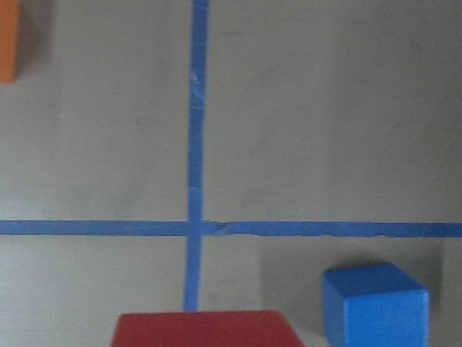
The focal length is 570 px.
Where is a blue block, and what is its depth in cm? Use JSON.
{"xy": [375, 303], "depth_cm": 32.5}
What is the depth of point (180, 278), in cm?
37.2
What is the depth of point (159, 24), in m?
0.330
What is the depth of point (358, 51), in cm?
33.6
